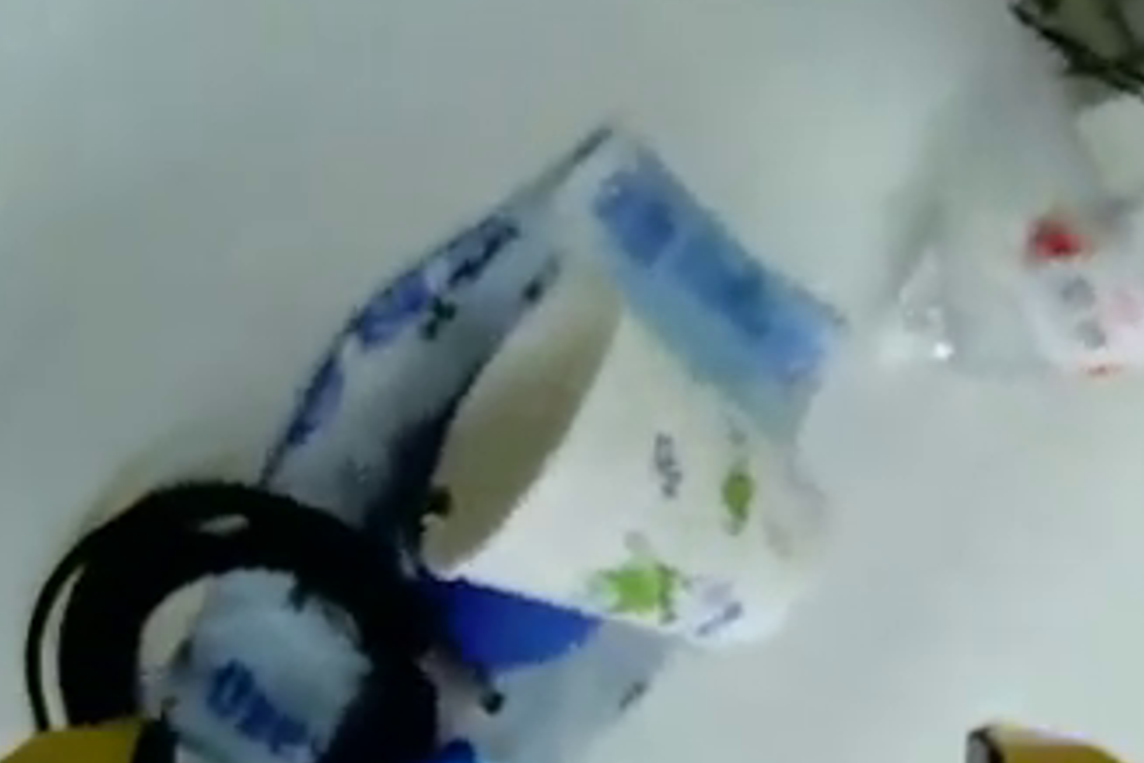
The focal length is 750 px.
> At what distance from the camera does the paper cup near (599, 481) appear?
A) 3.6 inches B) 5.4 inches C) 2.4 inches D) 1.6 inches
B
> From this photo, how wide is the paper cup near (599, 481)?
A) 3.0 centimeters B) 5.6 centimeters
B
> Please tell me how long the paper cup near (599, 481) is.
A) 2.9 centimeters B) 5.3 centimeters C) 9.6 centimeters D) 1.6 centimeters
C
